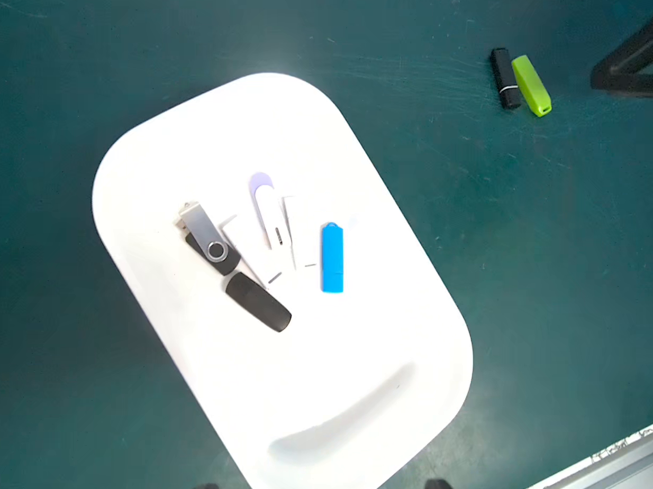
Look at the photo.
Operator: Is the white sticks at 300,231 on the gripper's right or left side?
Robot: Left, I think.
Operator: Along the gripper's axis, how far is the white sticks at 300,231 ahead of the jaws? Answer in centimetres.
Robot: Estimated 20.2 centimetres.
